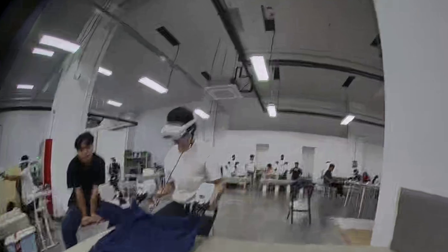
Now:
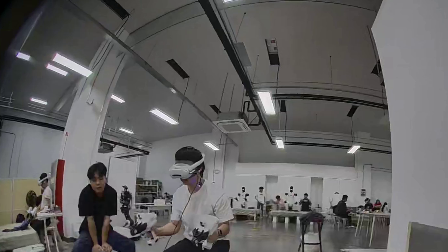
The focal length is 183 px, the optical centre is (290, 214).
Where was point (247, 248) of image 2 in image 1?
[235, 216]
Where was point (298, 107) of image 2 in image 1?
[292, 74]
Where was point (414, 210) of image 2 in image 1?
[404, 175]
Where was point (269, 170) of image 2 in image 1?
[260, 138]
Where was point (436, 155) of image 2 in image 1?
[429, 123]
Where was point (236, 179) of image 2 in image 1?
[226, 147]
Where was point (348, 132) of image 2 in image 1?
[342, 102]
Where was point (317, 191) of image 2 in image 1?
[308, 160]
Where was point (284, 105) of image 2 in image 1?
[277, 72]
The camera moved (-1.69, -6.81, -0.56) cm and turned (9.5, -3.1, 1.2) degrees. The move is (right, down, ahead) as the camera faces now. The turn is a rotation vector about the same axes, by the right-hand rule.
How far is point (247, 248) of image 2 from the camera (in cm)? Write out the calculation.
In image 1: (235, 216)
Lens distortion: small
Corrected for the turn = (235, 216) rotated by (-9.5, 3.1, -1.2) degrees = (245, 247)
Shift in x = 245 - 247 = -2 px, too small to triangulate
Depth by eye: about 351.5 cm
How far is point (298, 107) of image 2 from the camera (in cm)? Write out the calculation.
In image 1: (292, 74)
Lens distortion: too large to triangulate
Depth by eye: about 757.3 cm
